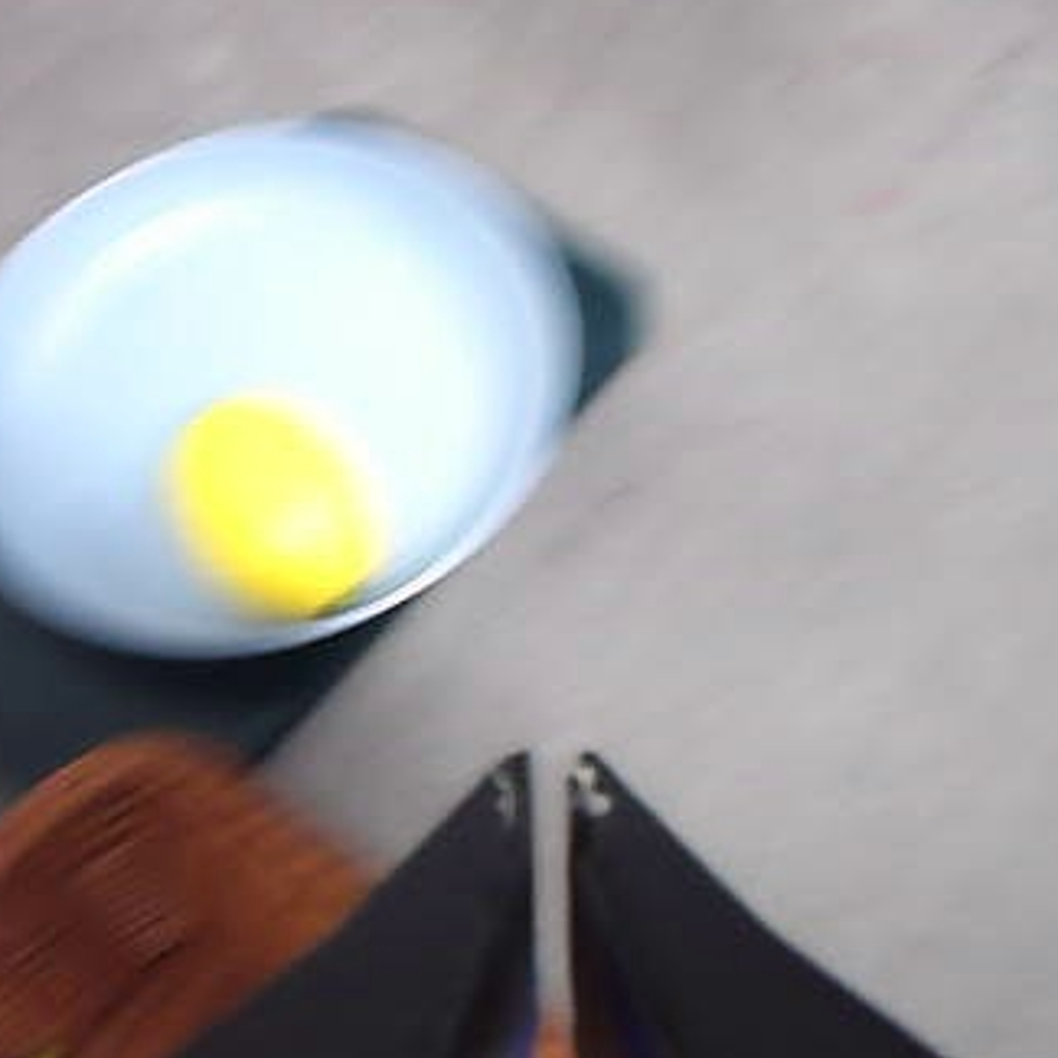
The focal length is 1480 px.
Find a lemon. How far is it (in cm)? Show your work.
Location: (279, 504)
Opposite edges: (187, 422), (358, 593)
Size in the image = √((358 - 187)² + (593 - 422)²) = 242 px
Physical size ≈ 7.5 cm
Depth = focal length × physical size / size in the image = 1480 × 7.5 / 242 = 45.9 cm
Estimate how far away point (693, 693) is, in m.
0.461
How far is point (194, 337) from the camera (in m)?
0.534
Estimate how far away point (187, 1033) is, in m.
0.405
